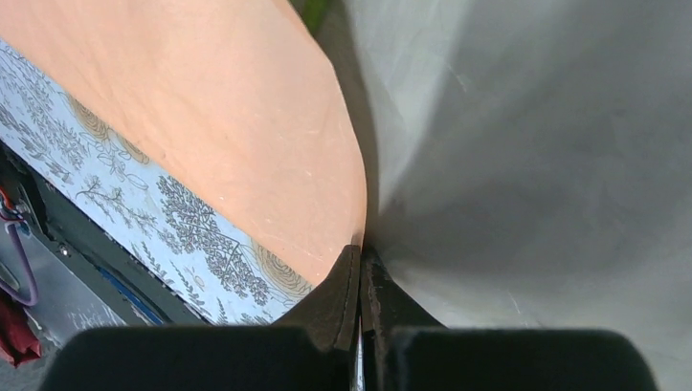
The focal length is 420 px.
Input: Estimate how far from the lens pixel (594, 170) is.
Output: 0.092 m
Input: Guess how far pixel (543, 101) is from the lens.
Output: 0.092 m
Input: Tell me how far into the scene pixel (66, 41) sits, measured from the camera.
Output: 0.203 m
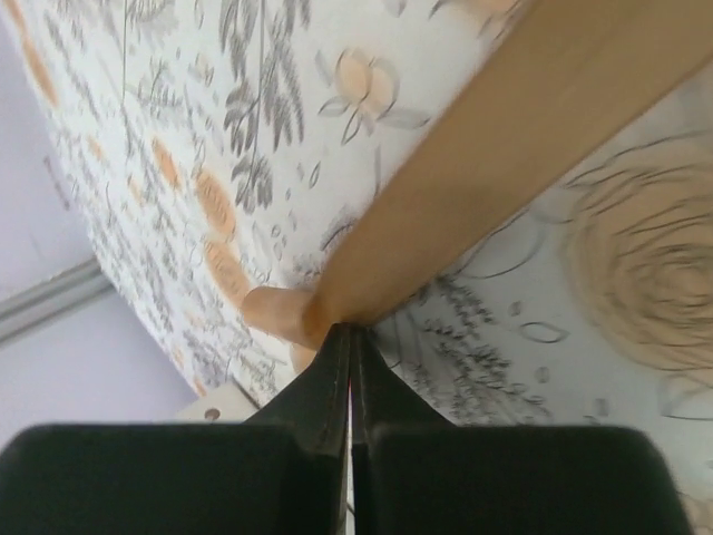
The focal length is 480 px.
Input: Estimate how far from the lens pixel (560, 288) is.
Output: 0.087 m
Input: Guess how far pixel (156, 337) is from the lens.
Output: 0.436 m
Input: Tell me how far into the scene pixel (674, 359) sits, measured from the camera.
Output: 0.076 m
